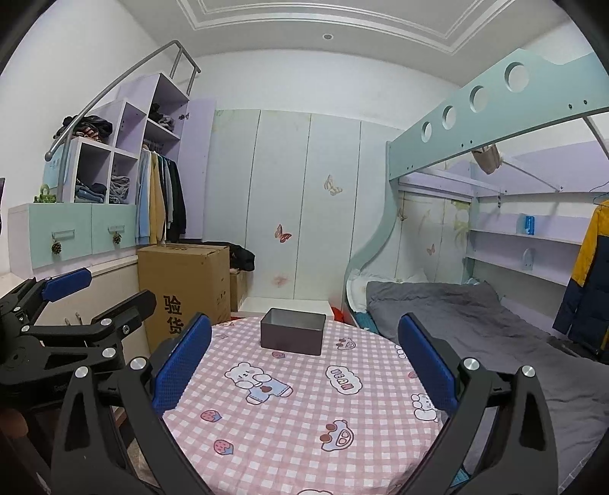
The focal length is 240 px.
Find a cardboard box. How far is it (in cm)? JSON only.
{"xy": [238, 275], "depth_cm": 145.2}
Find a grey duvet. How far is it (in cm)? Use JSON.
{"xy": [468, 316], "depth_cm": 108.9}
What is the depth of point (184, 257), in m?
0.99
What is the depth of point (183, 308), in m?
1.03
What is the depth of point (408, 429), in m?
0.25
